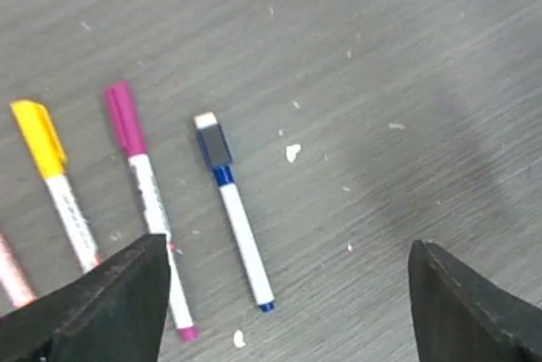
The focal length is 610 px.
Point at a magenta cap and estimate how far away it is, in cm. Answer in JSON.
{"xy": [119, 94], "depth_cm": 31.3}
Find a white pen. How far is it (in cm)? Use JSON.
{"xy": [211, 139], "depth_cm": 32.2}
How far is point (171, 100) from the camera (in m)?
0.329
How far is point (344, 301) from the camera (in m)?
0.340
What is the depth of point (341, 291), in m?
0.340
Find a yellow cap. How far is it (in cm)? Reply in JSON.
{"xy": [34, 117], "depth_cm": 30.3}
